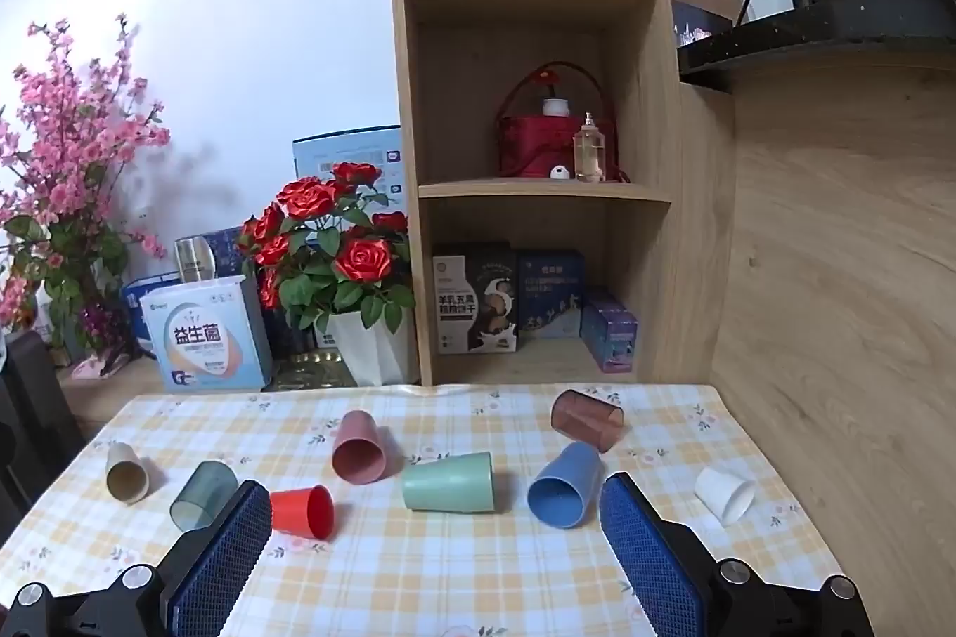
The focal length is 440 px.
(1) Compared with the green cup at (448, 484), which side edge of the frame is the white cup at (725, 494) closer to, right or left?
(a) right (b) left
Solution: a
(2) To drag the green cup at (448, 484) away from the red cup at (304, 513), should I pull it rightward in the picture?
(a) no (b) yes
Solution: b
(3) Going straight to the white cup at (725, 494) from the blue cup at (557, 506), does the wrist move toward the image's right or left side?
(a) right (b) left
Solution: a
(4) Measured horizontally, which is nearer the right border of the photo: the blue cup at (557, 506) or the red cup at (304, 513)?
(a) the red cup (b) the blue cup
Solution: b
